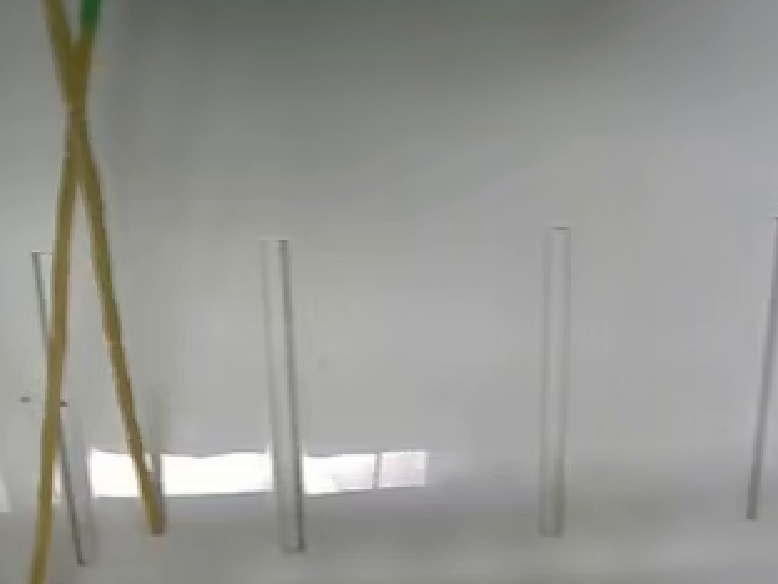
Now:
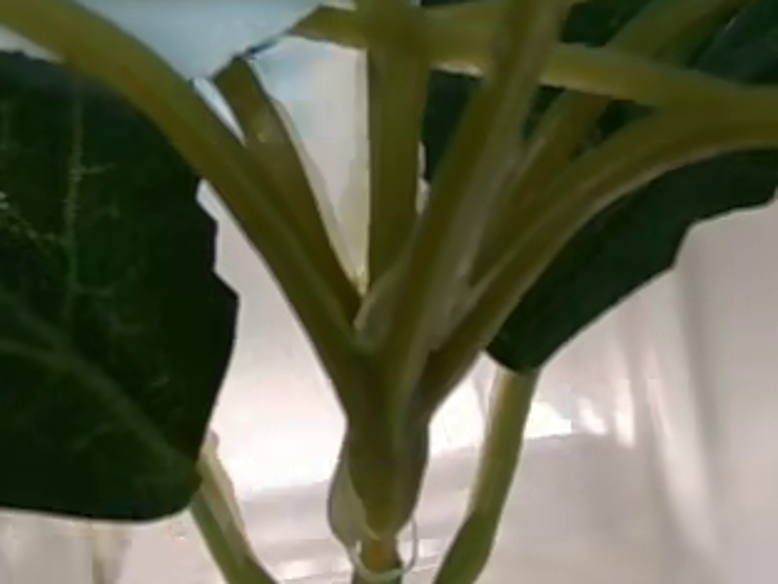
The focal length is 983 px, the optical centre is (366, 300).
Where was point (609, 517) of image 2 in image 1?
out of view
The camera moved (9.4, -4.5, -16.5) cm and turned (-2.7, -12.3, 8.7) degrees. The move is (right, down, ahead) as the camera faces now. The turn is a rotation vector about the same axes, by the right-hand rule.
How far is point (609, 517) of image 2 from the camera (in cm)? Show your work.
Same point in image 1: out of view, so can't triangulate
Estimated depth ≈ 37.9 cm
